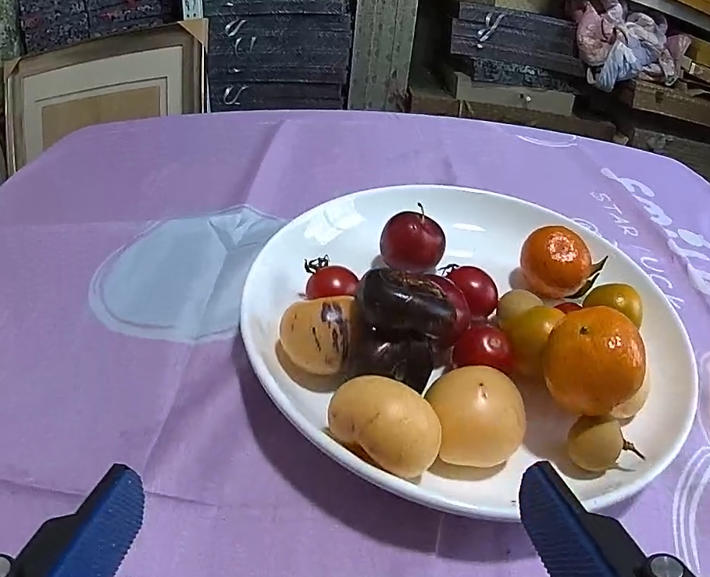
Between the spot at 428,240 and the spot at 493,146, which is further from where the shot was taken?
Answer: The spot at 493,146
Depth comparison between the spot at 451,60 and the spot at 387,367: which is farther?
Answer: The spot at 451,60
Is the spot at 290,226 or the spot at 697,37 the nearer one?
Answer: The spot at 290,226
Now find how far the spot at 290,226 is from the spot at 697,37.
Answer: Around 61.3 inches
